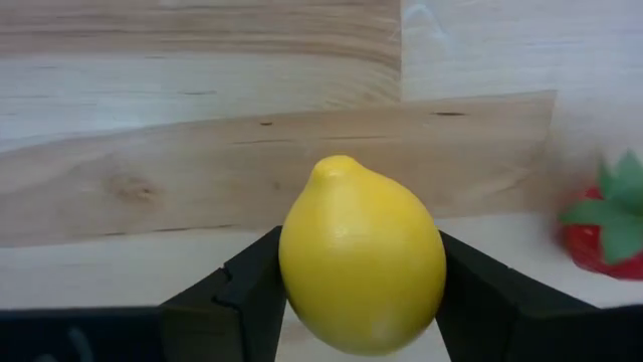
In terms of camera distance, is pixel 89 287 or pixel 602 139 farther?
pixel 89 287

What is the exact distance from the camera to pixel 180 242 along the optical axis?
0.14 meters

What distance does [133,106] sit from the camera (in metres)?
0.12

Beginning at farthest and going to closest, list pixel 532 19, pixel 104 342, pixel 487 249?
1. pixel 487 249
2. pixel 532 19
3. pixel 104 342

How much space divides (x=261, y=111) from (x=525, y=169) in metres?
0.10

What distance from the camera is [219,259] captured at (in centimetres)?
14.2

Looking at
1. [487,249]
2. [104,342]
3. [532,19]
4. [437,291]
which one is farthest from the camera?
[487,249]

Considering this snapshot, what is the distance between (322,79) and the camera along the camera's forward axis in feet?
0.37

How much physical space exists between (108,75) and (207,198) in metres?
0.06

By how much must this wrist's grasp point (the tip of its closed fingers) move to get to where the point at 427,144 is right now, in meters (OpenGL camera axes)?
(0.028, 0.034, -0.012)

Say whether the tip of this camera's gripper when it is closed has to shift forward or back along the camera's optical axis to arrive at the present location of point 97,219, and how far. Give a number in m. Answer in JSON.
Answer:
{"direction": "forward", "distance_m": 0.024}

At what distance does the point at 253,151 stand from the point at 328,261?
61 mm

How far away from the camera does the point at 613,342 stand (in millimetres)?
41

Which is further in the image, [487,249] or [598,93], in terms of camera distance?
[487,249]

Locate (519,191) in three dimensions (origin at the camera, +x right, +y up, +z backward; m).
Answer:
(0.079, -0.003, -0.130)

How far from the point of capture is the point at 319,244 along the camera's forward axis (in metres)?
0.08

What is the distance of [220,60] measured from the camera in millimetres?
109

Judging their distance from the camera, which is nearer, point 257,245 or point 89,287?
point 257,245

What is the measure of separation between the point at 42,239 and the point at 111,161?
0.05 metres

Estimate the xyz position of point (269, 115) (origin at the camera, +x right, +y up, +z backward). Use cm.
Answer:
(-2.0, 2.5, -11.7)

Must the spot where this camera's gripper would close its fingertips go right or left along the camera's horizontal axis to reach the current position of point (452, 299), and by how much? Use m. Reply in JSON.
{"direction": "right", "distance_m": 0.022}

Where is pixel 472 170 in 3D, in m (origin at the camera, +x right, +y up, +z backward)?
(0.058, 0.005, -0.126)

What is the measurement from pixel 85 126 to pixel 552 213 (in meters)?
0.19

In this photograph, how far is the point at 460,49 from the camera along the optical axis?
4.29 inches

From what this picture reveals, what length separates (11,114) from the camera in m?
0.12

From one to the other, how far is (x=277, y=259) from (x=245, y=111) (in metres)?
0.06

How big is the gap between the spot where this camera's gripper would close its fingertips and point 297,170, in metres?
0.04
